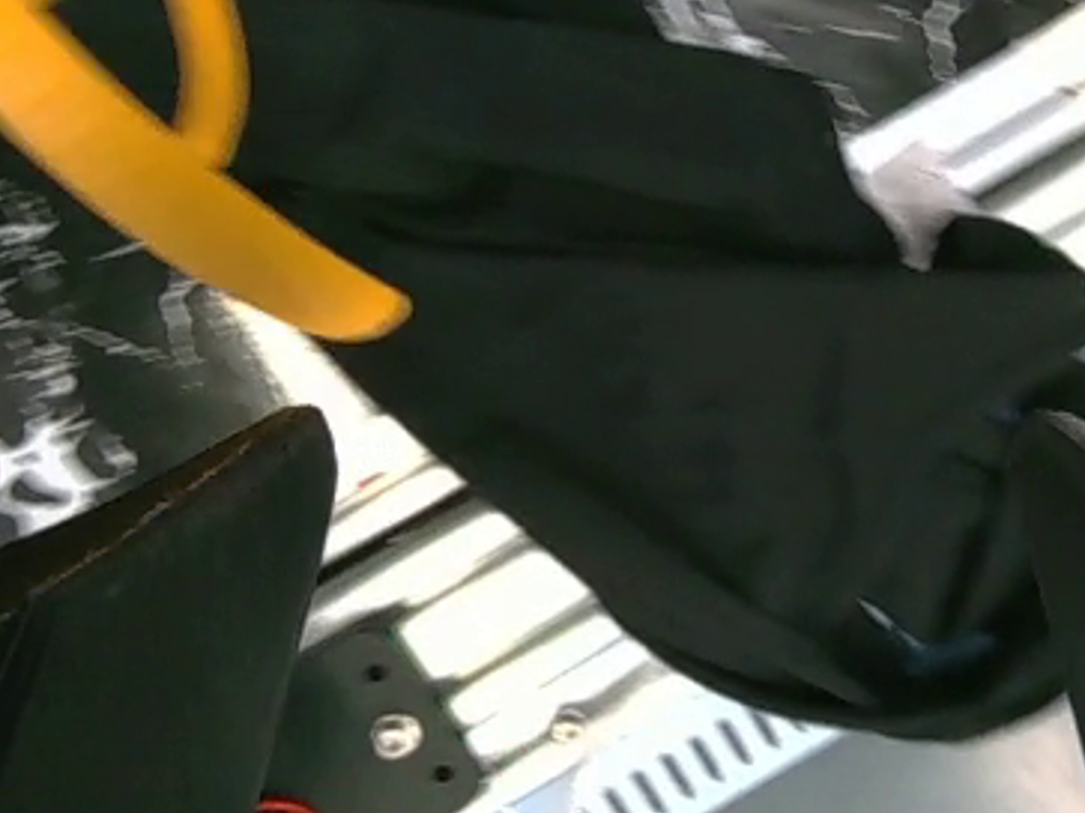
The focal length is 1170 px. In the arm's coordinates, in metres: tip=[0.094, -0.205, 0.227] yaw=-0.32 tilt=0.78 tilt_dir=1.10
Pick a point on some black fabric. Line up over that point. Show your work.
Black fabric: at (677, 348)
Where the gripper would land: (591, 310)
Error right in the picture ≈ 0.023 m
Error up in the picture ≈ -0.010 m
Picture right, in the arm's axes = (cos(yaw), sin(yaw)) = (cos(-0.32), sin(-0.32)) = (0.949, -0.315)
Picture up, in the arm's axes = (-sin(yaw), cos(yaw)) = (0.315, 0.949)
Move = error right × picture right + error up × picture up = 0.023 × (0.949, -0.315) + (-0.010) × (0.315, 0.949) = (0.019, -0.017) m
Goal = tip + move = (0.094, -0.205) + (0.019, -0.017) = (0.113, -0.222) m
Length of the move = √(0.019² + (-0.017)²) = 0.025 m
Lined up before the move (within 0.02 m)? 0.025 ≥ 0.02, so no
